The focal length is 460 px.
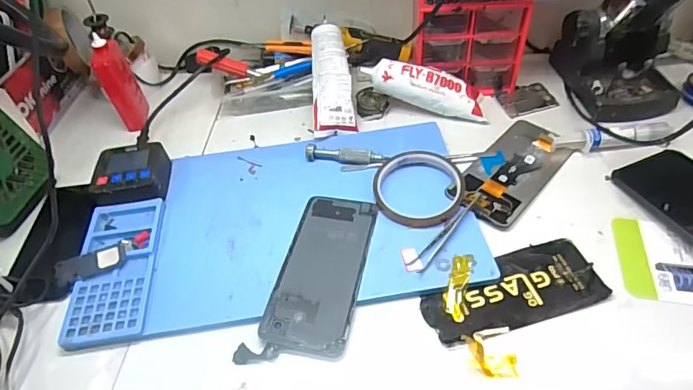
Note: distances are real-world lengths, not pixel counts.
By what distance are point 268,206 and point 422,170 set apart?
167 millimetres

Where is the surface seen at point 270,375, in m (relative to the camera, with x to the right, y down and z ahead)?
(-0.061, 0.144, 0.372)

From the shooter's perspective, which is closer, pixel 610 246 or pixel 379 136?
pixel 610 246

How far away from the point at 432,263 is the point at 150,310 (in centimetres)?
25.3

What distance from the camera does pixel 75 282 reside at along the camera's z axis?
16.86 inches

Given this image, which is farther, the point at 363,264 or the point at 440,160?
the point at 440,160

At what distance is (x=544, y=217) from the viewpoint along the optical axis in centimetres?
45.4

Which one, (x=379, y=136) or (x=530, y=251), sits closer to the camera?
(x=530, y=251)

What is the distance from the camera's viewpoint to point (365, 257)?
43.0 cm

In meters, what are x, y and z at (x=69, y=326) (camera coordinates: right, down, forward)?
(-0.236, 0.112, 0.396)

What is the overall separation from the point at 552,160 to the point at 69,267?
0.502m

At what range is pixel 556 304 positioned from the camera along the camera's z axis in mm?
390

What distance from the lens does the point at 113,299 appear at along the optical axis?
1.362 ft

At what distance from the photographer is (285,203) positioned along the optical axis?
484mm

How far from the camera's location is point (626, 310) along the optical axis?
384 mm

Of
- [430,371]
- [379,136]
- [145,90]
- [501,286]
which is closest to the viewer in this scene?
[430,371]

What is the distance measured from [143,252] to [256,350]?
0.158 meters

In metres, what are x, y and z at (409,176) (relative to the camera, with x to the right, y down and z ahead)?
(0.066, -0.019, 0.490)

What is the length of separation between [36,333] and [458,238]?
390 mm

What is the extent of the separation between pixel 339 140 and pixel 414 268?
0.195 meters

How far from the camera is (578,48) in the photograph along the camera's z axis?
542 millimetres

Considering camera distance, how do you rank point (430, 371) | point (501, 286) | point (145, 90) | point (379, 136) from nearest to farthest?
point (430, 371), point (501, 286), point (379, 136), point (145, 90)

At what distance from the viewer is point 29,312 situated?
42.3 cm
